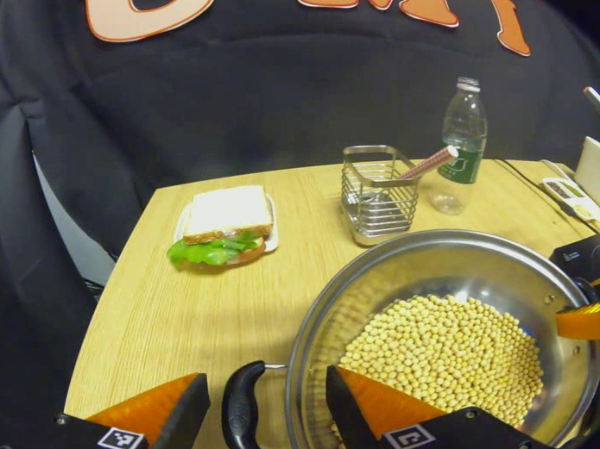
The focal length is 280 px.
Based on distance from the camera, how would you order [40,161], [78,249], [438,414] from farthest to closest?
[78,249] > [40,161] > [438,414]

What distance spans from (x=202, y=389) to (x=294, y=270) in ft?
0.70

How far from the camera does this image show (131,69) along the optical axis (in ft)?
1.32

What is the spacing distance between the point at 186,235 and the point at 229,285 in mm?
82

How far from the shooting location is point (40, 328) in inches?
14.29

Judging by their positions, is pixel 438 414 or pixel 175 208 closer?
pixel 438 414

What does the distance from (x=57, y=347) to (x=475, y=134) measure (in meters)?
0.93

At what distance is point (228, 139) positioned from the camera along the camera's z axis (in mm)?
563

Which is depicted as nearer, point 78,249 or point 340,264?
point 340,264

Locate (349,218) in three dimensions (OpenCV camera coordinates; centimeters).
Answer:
(6.5, -1.0, 36.2)

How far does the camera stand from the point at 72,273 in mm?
481

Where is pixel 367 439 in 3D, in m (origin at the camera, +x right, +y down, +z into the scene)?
(0.029, 0.086, 0.068)

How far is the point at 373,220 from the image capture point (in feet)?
1.08

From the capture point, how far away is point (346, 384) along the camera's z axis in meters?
0.12

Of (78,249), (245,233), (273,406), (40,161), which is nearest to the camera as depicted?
(273,406)

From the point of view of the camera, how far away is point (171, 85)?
0.46 meters

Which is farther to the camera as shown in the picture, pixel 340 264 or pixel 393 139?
pixel 393 139

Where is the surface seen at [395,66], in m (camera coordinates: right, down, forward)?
(0.216, -0.380, 0.473)

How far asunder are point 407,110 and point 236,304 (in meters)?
0.57

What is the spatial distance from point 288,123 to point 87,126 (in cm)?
45.5

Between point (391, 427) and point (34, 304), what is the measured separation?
67.8cm

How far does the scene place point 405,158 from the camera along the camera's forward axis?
32.3 cm

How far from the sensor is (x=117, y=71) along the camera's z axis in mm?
396
